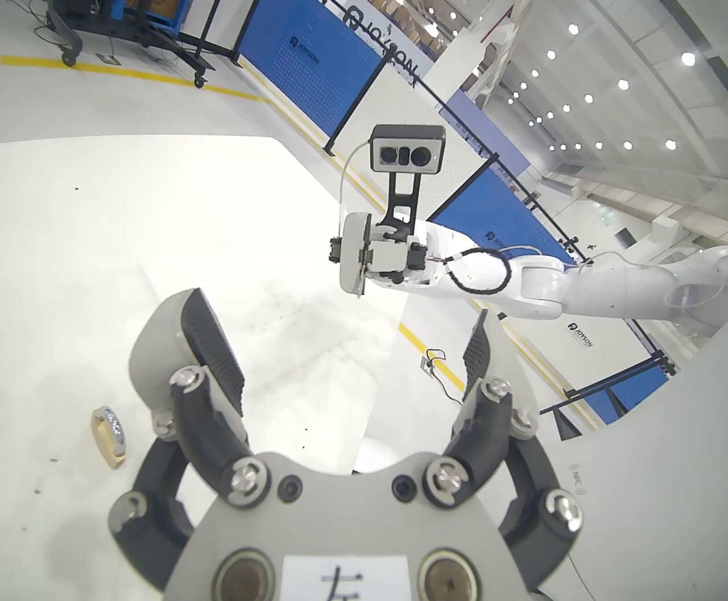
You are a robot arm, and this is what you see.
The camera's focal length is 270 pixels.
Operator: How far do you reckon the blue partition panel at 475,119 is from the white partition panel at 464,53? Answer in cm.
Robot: ~94.3 cm
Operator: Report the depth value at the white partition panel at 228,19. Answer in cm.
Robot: Depth: 262.0 cm.
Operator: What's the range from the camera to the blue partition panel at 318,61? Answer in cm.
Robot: Its depth is about 277.2 cm.
